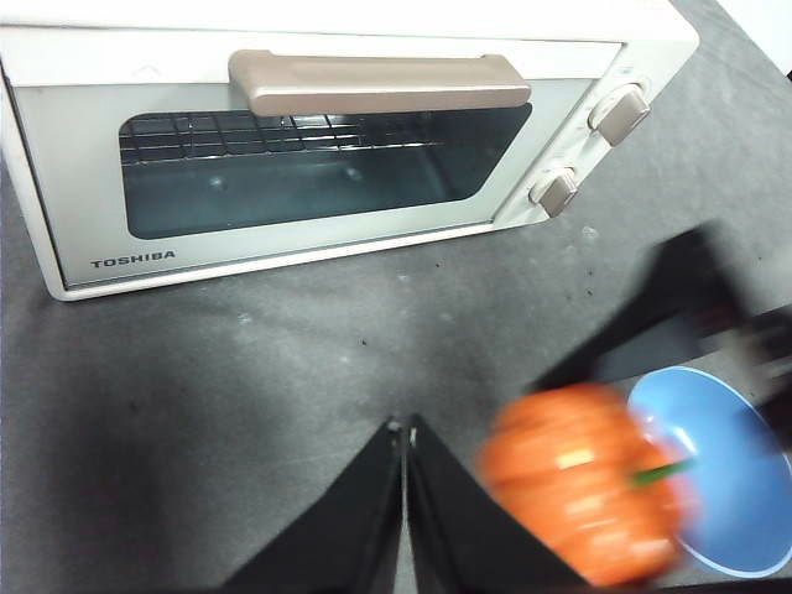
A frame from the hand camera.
Gripper-view vertical move to the blue bowl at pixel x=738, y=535 - Down.
gripper lateral delta to the orange pumpkin at pixel x=559, y=463 - 2.4 inches to the right.
required lateral move for the blue bowl - Right.
TCP advance needed to reach the orange pumpkin at pixel x=559, y=463 - 3.2 inches.
TCP advance needed to reach the blue bowl - 7.5 inches.
